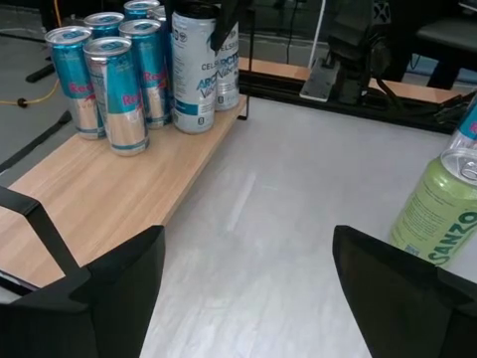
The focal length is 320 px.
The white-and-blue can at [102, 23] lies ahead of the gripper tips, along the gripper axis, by 34.9 centimetres.
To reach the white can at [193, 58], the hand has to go left.
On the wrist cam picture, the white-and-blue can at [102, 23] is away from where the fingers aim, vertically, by 10.6 centimetres up.
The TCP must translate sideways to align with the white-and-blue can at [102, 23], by 15.6 centimetres left.
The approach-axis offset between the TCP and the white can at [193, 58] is 30.4 centimetres.
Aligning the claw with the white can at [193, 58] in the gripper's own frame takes 4.0 centimetres left and 6.3 centimetres up.
